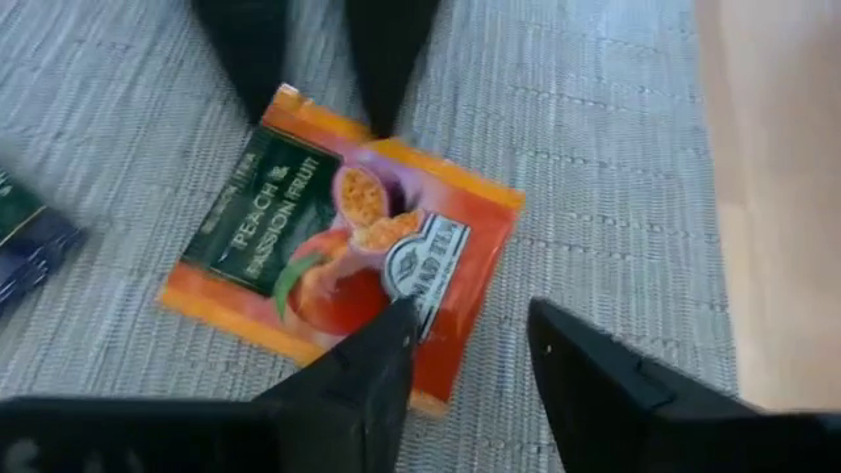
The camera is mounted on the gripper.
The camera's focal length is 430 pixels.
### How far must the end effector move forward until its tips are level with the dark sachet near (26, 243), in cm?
0.9 centimetres.

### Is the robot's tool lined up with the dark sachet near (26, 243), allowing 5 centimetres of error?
No.

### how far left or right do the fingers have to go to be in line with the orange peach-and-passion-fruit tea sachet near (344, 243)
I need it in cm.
Left by 3.3 centimetres.

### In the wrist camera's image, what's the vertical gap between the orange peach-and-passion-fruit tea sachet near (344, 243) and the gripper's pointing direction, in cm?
Up by 1.3 centimetres.

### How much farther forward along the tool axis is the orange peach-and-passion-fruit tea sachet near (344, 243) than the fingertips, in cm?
1.8 centimetres.

